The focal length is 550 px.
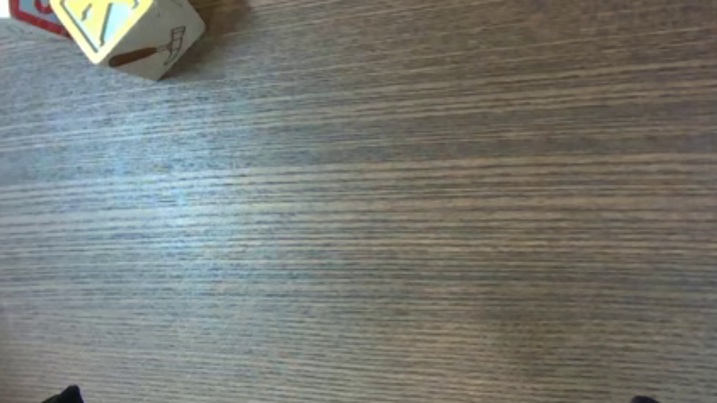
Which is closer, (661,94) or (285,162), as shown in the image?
(661,94)

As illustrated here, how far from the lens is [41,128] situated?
22.0cm

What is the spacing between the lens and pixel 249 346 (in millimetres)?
197

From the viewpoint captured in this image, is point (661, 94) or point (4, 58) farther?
point (4, 58)

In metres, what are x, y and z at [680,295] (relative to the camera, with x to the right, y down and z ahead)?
(0.093, 0.027, 0.158)

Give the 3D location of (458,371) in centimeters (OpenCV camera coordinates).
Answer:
(3.2, 5.5, 17.6)

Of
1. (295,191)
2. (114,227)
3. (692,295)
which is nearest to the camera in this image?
(692,295)

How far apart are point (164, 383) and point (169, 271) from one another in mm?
43

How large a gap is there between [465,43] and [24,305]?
0.660 ft

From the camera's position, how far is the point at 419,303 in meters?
0.179

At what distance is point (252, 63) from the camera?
0.194 metres

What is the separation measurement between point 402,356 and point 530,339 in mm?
41

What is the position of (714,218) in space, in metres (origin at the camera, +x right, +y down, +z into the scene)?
(0.101, 0.005, 0.156)

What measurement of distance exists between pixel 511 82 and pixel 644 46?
0.038m

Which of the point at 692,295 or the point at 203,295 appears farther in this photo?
the point at 203,295

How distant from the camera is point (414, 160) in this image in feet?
0.587

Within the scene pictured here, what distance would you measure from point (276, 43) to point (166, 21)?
3.6cm

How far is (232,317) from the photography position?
19.8 cm

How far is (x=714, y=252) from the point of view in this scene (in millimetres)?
156

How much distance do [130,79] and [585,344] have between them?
183mm

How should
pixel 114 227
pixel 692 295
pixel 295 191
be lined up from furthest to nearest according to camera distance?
pixel 114 227 > pixel 295 191 > pixel 692 295

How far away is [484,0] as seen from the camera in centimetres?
17.2

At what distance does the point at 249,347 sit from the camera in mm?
197
